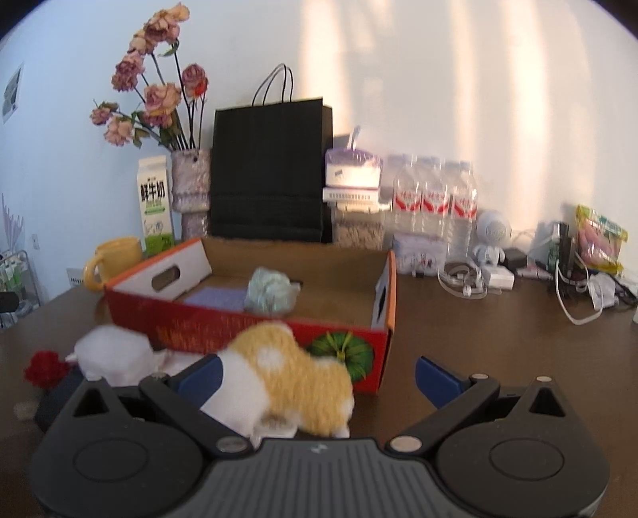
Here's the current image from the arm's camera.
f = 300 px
estimated depth of the pale green puff near (269, 289): 0.353 m
depth of the spot at (198, 60): 0.583 m
the spot at (179, 133) z distance from camera: 0.551 m
foreground pick, the spot at (371, 73) vs the spot at (243, 325): the spot at (243, 325)
the spot at (342, 178)-the spot at (322, 316) closer to camera: the spot at (322, 316)
the spot at (183, 426) range from camera: 0.060 m
the spot at (179, 133) to the pale green puff near (269, 289) dist: 0.479 m
